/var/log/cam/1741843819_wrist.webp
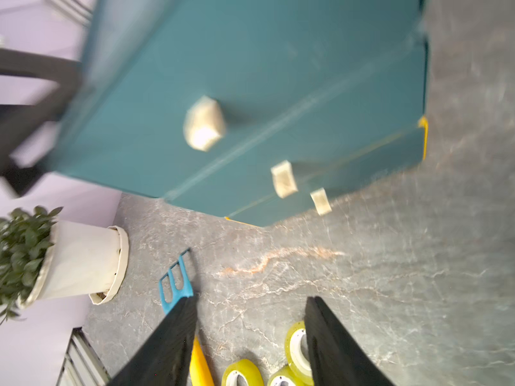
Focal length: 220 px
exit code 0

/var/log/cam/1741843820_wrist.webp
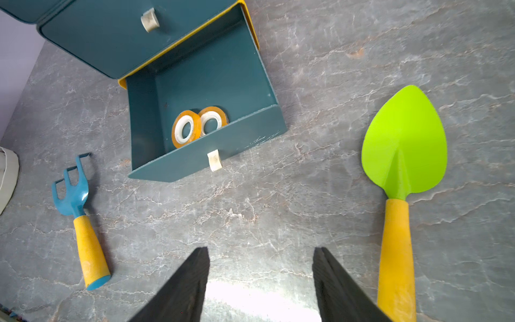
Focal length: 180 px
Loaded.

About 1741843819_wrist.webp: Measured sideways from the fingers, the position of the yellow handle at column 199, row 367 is 62 mm to the left.
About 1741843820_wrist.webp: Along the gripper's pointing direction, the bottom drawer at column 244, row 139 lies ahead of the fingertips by 135 mm.
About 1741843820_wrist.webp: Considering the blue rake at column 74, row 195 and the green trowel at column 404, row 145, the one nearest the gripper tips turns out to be the green trowel.
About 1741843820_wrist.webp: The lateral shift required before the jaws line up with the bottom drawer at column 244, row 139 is 18 mm to the left.
